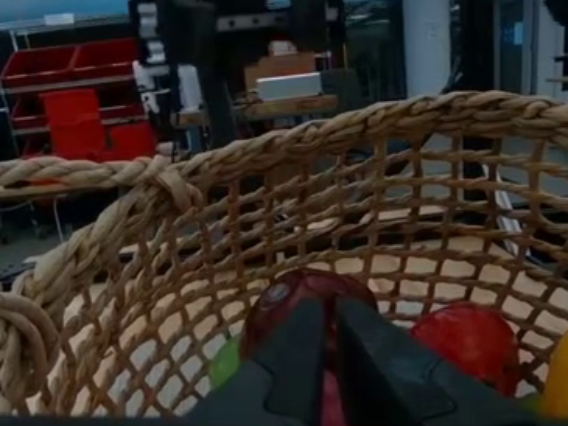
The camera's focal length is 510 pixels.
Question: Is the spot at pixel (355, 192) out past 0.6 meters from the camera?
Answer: no

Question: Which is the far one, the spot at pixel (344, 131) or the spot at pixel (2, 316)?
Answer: the spot at pixel (344, 131)

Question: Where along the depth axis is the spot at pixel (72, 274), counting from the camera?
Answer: 0.129 meters

